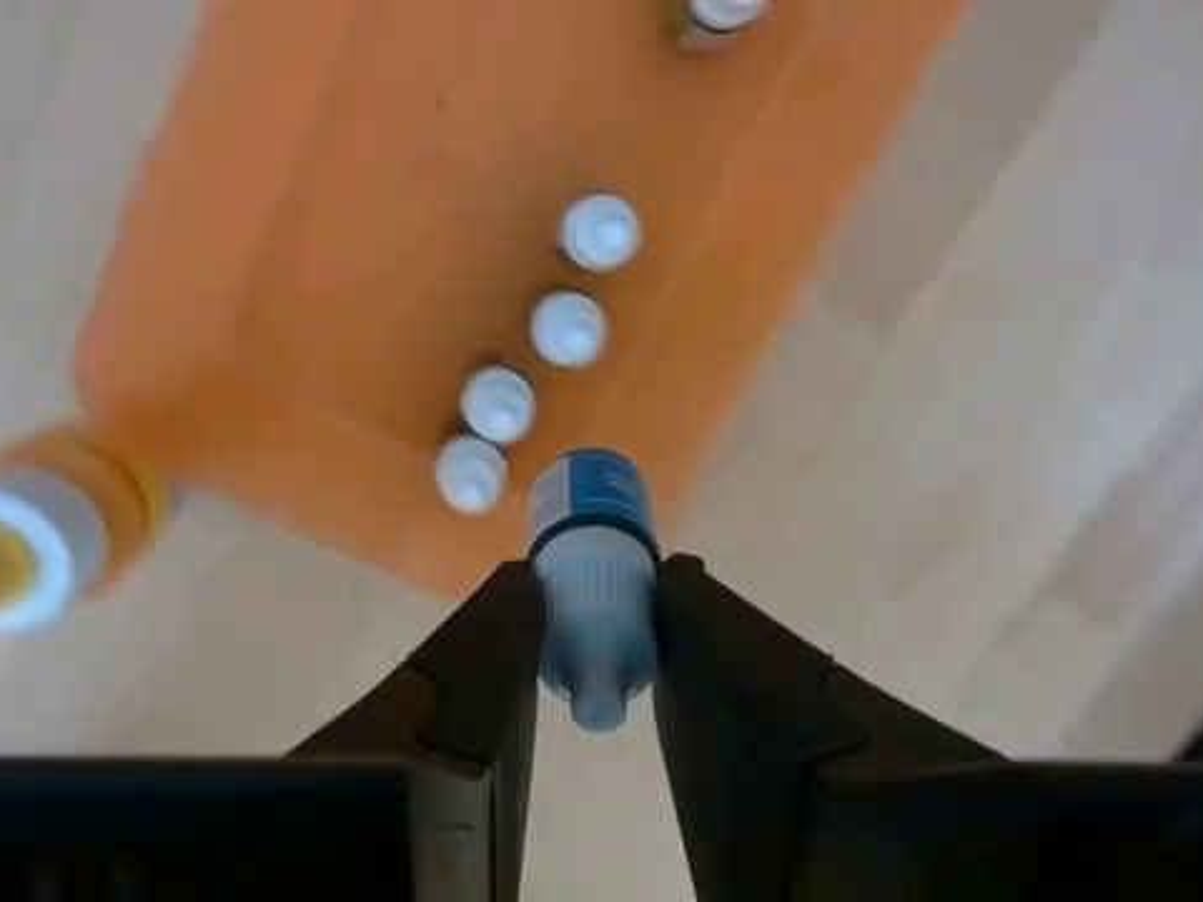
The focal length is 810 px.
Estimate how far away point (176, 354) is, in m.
0.229
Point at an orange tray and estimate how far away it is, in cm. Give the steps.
Location: (392, 134)
Edge pixels: (186, 76), (776, 328)
Size in pixels = sqrt((776 - 186)^2 + (328 - 76)^2) = 642 px
Physical size: about 17.4 cm
Distance from the camera = focal length * physical size / size in pixels = 810 * 17.4 / 642 = 22.0 cm
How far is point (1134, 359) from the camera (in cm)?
24.3
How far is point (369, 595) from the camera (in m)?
0.253
